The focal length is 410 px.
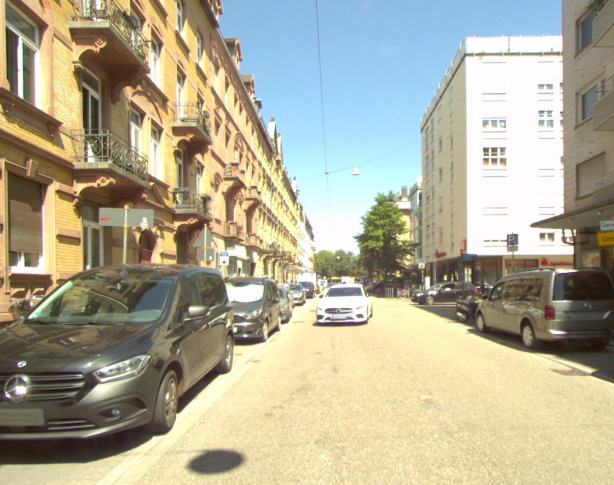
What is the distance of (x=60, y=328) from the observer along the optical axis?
517cm

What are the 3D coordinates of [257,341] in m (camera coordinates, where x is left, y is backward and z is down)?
(1.13, -9.61, 2.37)

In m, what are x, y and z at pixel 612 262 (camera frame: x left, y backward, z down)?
(-11.82, -15.12, 0.76)

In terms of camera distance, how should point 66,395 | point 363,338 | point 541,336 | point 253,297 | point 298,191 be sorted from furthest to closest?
point 298,191, point 363,338, point 253,297, point 541,336, point 66,395

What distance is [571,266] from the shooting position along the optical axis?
3035 centimetres

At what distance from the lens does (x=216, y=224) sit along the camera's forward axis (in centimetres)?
2350

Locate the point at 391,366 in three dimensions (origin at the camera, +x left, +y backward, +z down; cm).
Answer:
(-164, -761, 240)

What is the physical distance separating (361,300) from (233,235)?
11.7 m

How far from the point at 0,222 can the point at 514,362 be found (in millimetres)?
10963

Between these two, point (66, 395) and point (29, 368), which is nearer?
point (66, 395)

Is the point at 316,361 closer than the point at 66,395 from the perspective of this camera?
No

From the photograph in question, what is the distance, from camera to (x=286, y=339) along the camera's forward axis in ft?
38.4

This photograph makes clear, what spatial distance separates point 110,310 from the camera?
5517 mm

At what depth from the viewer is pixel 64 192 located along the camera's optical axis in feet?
34.4

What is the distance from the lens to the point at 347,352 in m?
9.29

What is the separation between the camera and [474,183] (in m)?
29.1

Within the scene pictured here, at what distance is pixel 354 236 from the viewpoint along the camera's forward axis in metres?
53.3

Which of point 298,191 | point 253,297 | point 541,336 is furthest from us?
point 298,191

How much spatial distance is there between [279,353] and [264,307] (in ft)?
5.01

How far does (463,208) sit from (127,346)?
98.3ft

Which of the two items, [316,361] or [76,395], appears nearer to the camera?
[76,395]

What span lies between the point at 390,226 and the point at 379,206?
11.4 ft

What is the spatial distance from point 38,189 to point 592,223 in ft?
53.0
